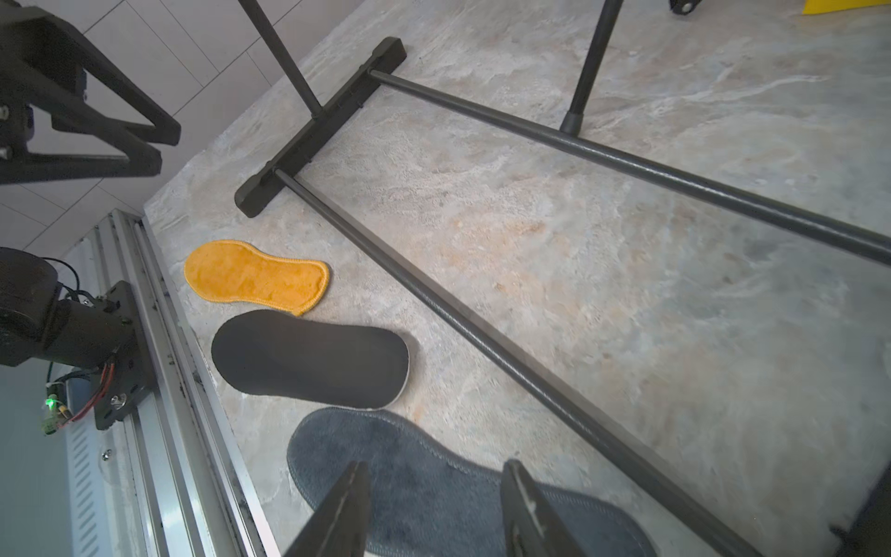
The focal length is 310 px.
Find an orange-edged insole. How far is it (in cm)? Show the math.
Position in the image: (230, 271)
Edge pixels: (252, 302), (260, 251)
Apparent size = sqrt((260 - 252)^2 + (302 - 251)^2) = 52 px
True size ≈ 6.3 cm
Depth = focal length * true size / apparent size = 310 * 6.3 / 52 = 37.6 cm
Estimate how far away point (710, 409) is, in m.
0.191
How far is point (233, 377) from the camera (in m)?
0.315
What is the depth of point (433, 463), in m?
0.224
